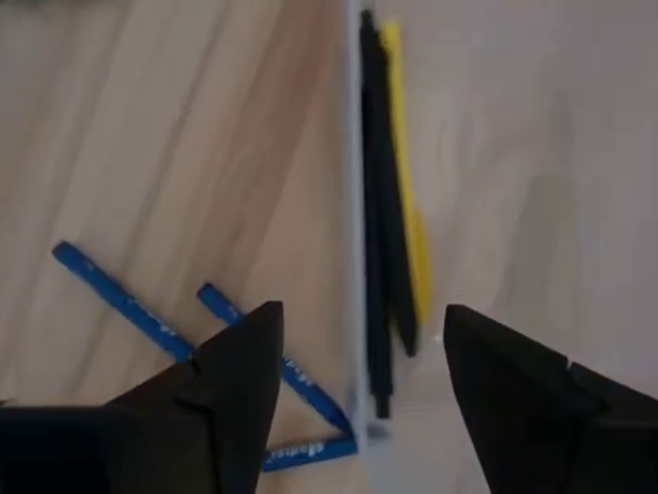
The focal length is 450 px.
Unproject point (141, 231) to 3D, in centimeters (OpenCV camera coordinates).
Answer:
(-7.9, -0.7, 18.8)

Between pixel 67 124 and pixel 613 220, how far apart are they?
258 millimetres

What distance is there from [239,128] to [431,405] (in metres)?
0.150

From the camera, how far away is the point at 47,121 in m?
0.186

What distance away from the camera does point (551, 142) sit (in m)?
0.218

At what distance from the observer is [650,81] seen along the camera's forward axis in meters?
0.230

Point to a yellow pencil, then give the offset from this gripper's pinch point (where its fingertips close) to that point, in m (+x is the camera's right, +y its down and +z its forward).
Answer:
[407,206], offset (0.025, -0.039, 0.094)

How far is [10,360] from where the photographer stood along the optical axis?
0.576 feet

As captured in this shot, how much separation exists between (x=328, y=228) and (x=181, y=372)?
13.4cm

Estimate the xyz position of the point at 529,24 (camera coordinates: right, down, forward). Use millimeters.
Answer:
(102, -113, 223)

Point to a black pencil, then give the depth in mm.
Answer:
(373, 218), 195 mm

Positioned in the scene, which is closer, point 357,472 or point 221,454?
point 221,454

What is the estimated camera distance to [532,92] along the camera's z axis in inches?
8.64

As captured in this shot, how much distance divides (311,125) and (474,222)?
0.088 meters

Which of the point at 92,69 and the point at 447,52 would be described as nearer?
the point at 92,69

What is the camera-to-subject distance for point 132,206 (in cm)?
18.8

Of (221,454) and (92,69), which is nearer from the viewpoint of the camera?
(221,454)

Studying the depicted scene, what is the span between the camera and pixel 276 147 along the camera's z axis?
0.199 meters

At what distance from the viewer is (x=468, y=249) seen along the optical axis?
0.207m
